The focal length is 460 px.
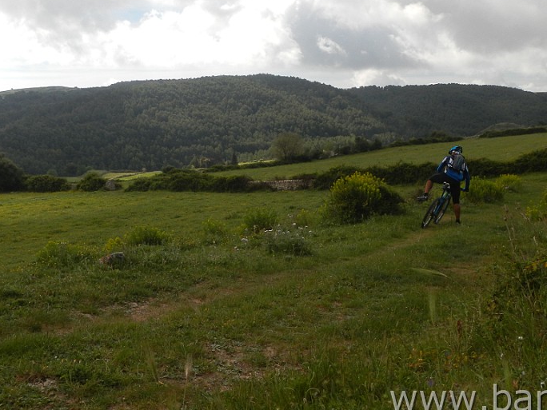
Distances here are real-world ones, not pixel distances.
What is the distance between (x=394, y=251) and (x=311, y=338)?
20.2ft

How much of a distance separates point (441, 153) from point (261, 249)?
37.7 meters

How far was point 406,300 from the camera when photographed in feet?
23.5

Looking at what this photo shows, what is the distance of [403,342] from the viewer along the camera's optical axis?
4967 millimetres

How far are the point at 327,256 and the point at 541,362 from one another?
26.9ft

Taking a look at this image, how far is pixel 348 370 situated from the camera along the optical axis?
3.89m

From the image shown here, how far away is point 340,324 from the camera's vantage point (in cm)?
628

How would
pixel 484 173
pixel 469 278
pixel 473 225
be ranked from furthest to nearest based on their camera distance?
pixel 484 173
pixel 473 225
pixel 469 278

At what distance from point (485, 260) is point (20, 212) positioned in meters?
33.6

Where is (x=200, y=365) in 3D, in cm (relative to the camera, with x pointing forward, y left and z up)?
(503, 82, -179)

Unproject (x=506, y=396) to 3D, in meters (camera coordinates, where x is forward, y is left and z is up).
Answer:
(2.68, -1.34, -1.10)

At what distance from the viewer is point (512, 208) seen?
19579 mm

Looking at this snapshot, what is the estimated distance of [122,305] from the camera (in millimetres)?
7668

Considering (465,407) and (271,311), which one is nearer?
(465,407)

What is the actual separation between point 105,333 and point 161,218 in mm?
22862

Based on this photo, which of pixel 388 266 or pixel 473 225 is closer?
pixel 388 266

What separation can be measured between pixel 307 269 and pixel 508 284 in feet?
18.3

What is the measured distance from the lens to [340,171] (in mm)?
38176

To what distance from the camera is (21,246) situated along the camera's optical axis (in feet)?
68.1

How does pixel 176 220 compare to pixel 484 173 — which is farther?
pixel 484 173

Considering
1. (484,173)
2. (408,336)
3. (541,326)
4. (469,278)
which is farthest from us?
(484,173)

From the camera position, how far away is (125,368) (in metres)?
4.87

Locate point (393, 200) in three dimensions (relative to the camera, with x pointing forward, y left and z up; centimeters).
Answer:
(1756, -453, 18)
